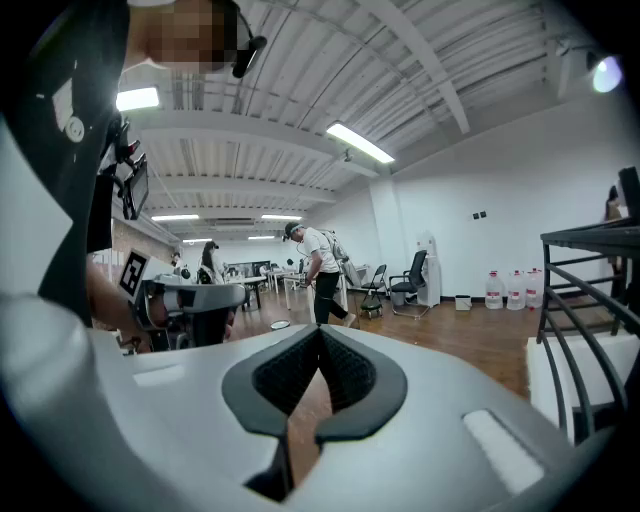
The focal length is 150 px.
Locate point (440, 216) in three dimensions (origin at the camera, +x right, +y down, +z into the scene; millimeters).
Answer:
(2026, -605, 2104)

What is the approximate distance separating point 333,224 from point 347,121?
2780 millimetres

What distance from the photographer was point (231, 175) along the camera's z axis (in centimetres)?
271.1

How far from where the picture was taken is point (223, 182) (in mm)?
2677

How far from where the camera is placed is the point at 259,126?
4.948ft

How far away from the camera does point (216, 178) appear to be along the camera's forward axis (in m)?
2.603

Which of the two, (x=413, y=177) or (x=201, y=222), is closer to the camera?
(x=413, y=177)

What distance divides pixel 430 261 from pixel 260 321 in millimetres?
3140

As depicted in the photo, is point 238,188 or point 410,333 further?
point 238,188

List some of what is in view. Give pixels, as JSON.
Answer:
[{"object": "person", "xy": [315, 269]}]

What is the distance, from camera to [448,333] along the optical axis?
49.58 inches

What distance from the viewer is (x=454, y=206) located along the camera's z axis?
1.887 m

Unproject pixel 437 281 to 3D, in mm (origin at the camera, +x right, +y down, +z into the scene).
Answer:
(1956, 478, 2116)

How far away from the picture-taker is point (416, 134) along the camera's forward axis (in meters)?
1.957

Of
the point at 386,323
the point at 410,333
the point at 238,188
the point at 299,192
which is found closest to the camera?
the point at 410,333

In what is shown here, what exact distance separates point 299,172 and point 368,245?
88.45 inches

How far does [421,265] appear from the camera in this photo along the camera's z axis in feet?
6.890

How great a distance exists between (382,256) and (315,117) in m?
2.672
